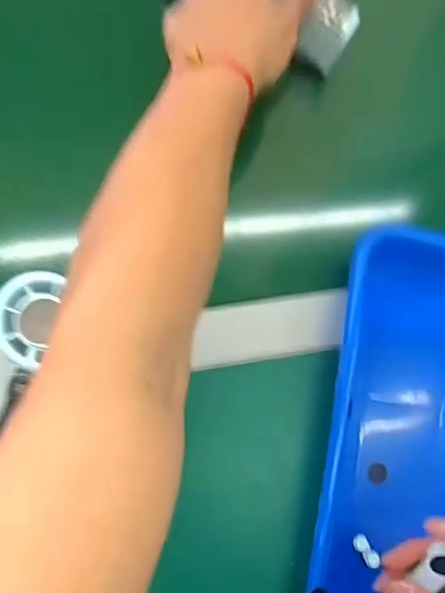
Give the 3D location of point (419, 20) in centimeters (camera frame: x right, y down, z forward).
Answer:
(38.4, -50.0, 114.7)

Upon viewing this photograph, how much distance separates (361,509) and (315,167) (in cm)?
116.2

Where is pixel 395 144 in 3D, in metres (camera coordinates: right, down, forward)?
(0.409, -0.321, 1.304)

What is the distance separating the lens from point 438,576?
0.800ft

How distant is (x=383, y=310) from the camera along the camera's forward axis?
0.378 meters

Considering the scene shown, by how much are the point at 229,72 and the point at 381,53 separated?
40.74 inches

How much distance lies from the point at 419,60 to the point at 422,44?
0.090 ft

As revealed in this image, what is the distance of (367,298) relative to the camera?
36.6 cm

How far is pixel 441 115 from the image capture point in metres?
1.238

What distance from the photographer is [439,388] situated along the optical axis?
1.230 feet

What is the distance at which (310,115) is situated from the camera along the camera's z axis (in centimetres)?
133.8

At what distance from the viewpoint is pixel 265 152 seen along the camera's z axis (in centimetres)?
140.6

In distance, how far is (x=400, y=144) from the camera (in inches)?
51.29

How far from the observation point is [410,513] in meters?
0.339

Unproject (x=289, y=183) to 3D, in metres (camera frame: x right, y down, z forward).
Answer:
(0.176, -0.262, 1.432)
